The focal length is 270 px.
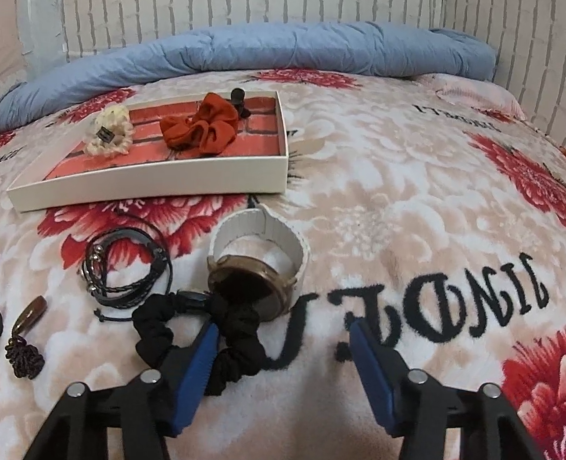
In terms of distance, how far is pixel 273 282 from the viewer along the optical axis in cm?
12.9

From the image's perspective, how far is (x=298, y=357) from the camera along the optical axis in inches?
4.88

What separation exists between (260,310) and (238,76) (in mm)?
682

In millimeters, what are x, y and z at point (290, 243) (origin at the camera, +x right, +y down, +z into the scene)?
(5, 9, 174)

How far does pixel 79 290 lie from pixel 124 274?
39 mm

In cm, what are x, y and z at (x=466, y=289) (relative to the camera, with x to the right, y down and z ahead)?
(12.7, 3.8, 15.2)

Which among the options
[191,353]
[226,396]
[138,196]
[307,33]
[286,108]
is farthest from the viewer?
[307,33]

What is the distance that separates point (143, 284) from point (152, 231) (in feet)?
0.186

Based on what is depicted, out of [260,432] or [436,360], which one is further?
[436,360]

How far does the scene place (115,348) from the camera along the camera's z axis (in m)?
0.121

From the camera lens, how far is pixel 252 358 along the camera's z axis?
108 millimetres

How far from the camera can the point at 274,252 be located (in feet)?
0.601

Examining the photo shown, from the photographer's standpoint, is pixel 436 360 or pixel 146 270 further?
pixel 146 270

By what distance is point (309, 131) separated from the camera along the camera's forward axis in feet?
1.090

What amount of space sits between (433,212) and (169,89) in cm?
62.7

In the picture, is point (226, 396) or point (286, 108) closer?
point (226, 396)

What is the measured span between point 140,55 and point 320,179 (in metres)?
0.783

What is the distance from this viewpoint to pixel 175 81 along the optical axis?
0.616 meters

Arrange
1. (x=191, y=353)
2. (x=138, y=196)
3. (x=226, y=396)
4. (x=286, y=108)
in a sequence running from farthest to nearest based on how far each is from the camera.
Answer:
(x=286, y=108)
(x=138, y=196)
(x=226, y=396)
(x=191, y=353)

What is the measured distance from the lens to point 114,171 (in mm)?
198

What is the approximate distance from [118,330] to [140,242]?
7.3cm

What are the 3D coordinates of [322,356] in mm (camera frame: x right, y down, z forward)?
(20, 63, 125)

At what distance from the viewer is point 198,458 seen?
8.2 cm
